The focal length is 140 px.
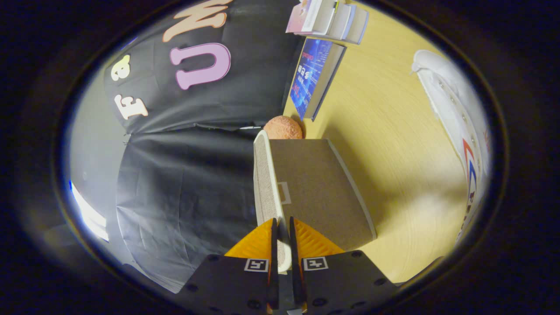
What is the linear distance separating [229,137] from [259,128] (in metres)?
0.20

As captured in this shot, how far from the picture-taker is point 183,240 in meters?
0.50

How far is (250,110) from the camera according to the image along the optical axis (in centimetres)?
78.2

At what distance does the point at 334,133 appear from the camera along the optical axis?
0.30 metres

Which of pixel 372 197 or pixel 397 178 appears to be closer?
pixel 397 178

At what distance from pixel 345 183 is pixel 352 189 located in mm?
19

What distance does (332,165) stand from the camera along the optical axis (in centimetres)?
25.9

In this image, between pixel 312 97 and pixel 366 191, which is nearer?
pixel 366 191

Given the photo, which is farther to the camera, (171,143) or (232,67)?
(171,143)

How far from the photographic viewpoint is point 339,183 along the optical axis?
0.23 meters

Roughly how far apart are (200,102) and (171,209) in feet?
2.33

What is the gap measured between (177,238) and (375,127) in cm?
93.2

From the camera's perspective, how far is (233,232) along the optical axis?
59.9 centimetres

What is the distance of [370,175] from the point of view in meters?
0.21

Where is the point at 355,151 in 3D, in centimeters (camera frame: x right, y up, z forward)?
(13.5, 2.5, 24.6)

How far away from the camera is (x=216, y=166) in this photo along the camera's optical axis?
0.75m

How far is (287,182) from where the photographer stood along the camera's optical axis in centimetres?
21.1

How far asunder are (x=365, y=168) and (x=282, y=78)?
0.68 metres

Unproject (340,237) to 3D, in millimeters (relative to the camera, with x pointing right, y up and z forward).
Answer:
(79, -117, 162)

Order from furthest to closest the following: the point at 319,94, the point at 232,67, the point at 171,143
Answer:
1. the point at 171,143
2. the point at 232,67
3. the point at 319,94

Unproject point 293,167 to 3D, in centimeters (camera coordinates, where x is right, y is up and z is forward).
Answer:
(1.6, -0.8, 23.4)

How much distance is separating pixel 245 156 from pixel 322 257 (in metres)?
0.80

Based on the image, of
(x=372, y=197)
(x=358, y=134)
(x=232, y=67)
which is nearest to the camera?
(x=372, y=197)
